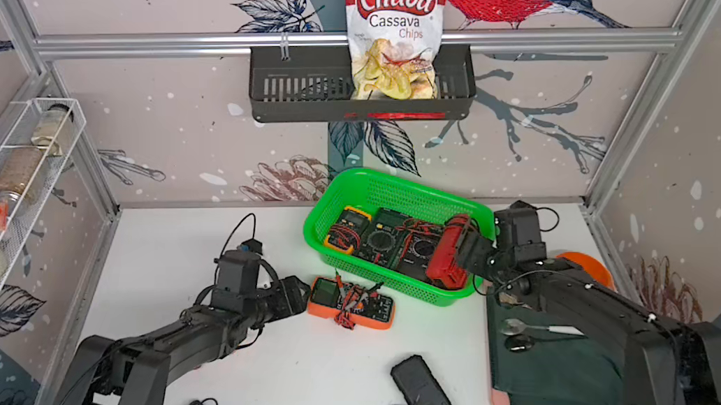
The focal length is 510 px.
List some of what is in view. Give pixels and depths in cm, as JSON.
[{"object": "black flat case", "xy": [423, 392], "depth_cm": 88.7}, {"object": "Chuba cassava chips bag", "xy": [396, 49], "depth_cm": 85.1}]
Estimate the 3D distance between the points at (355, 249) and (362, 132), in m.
0.272
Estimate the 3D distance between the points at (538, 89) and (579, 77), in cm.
8.1
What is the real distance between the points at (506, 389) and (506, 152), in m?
0.566
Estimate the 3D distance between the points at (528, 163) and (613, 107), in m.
0.208
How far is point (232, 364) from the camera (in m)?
0.964
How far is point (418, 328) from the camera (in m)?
1.023
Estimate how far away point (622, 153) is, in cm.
114.1
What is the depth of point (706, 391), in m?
0.512
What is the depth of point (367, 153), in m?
1.196
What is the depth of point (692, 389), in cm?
51.6
